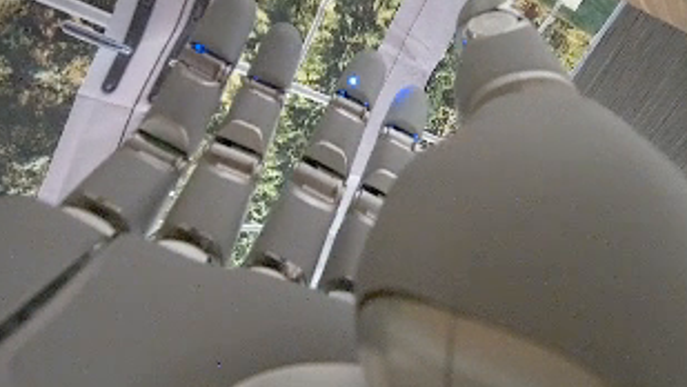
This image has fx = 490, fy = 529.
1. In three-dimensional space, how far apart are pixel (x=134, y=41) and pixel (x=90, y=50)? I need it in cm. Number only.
3.9
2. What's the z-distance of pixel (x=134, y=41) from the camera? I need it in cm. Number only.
44.8
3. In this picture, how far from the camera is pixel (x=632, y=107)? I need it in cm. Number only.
183.3
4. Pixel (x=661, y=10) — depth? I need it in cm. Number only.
68.8
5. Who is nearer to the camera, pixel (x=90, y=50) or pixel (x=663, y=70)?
pixel (x=90, y=50)
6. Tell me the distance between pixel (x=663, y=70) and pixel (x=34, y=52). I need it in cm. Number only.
197.8
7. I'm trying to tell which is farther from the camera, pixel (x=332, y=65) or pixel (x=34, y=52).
pixel (x=332, y=65)
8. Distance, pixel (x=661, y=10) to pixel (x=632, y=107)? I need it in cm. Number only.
130.5
